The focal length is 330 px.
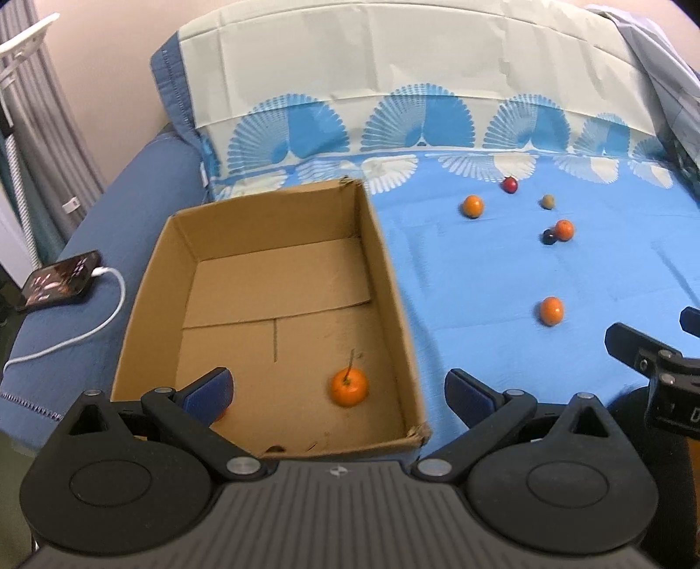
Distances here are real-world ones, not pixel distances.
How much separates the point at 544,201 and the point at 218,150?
676 millimetres

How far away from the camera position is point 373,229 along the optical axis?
362mm

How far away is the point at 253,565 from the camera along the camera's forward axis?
34 millimetres

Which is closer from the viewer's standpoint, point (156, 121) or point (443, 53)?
point (443, 53)

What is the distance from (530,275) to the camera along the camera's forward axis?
43.4 centimetres

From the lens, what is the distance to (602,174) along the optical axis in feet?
1.91

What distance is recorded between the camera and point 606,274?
0.41 m

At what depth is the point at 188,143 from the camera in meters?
0.59

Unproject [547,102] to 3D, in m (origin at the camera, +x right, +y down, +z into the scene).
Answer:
(0.503, -0.462, 0.576)

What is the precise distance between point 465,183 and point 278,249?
0.39 meters

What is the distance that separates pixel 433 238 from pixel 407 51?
1.348 ft

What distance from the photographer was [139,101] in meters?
0.67

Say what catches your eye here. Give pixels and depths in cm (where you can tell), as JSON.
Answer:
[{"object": "phone", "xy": [61, 280], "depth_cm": 29.3}, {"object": "white cable", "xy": [82, 337]}, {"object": "stem", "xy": [345, 378], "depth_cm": 30.6}, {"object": "blue cloth", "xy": [481, 280], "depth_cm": 44.1}, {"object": "open cardboard box", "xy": [271, 218], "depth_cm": 44.7}]

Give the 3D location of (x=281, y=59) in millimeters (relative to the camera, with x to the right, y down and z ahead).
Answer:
(-121, -469, 526)

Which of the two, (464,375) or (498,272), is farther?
(498,272)

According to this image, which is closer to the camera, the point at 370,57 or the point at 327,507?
the point at 327,507

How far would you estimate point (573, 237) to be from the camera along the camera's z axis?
18.49 inches

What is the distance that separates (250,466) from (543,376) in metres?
0.39
